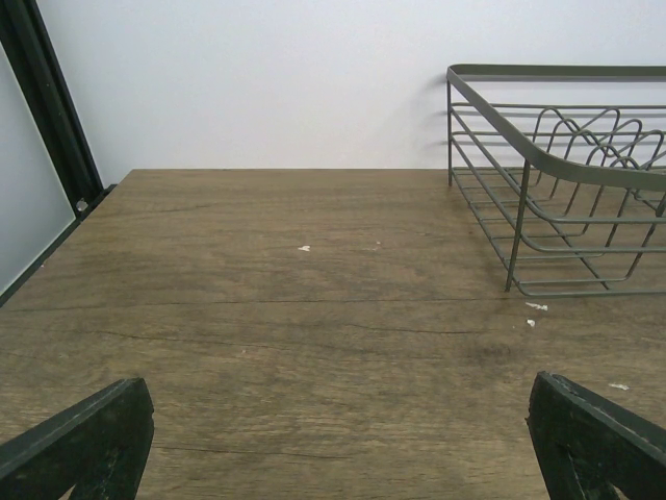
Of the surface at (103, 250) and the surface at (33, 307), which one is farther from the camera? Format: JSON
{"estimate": "surface at (103, 250)"}
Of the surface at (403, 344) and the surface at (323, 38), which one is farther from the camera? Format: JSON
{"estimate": "surface at (323, 38)"}
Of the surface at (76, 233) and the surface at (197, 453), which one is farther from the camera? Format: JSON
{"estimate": "surface at (76, 233)"}
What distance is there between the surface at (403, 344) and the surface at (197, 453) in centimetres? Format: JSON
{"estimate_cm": 13.3}
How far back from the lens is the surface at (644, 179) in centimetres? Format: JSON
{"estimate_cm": 20.7}
